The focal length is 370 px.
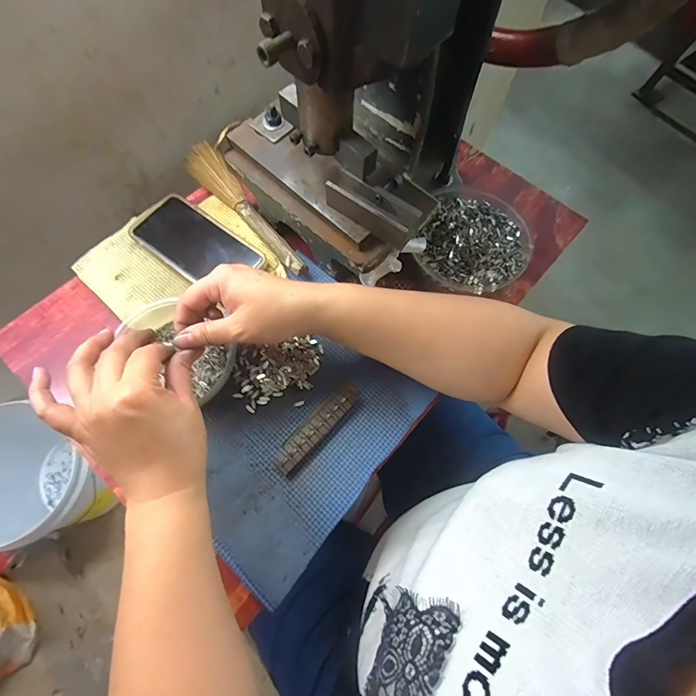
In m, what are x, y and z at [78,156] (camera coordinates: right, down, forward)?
(-0.360, -0.256, 0.495)

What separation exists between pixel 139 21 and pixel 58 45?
0.304 ft

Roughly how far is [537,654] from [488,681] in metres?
0.028

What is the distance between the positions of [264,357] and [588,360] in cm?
29.5

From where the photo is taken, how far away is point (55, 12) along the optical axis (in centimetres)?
38.7

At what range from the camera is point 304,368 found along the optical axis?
15.25 inches

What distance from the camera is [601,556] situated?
19.6 centimetres

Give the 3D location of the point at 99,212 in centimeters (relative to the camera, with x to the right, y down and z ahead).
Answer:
(-38.1, -20.7, 56.8)

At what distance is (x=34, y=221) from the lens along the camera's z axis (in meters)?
0.517

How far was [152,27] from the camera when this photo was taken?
17.44 inches

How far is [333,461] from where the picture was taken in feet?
1.190

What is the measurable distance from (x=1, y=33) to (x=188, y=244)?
10.26 inches

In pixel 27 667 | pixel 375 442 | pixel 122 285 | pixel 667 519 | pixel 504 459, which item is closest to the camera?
pixel 667 519

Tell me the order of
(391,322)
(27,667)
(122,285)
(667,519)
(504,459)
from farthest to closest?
1. (27,667)
2. (504,459)
3. (122,285)
4. (391,322)
5. (667,519)

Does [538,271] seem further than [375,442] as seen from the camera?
Yes

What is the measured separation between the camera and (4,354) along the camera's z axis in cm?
39.9

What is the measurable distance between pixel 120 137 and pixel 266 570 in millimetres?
575

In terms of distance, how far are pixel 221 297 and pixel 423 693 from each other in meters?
0.278

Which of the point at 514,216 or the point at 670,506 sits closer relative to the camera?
the point at 670,506

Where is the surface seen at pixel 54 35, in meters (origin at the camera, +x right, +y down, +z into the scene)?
(-0.316, -0.336, 0.399)

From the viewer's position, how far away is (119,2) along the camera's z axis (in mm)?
410

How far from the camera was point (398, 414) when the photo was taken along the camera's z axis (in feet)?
1.246

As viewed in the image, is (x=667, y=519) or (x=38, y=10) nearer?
(x=667, y=519)
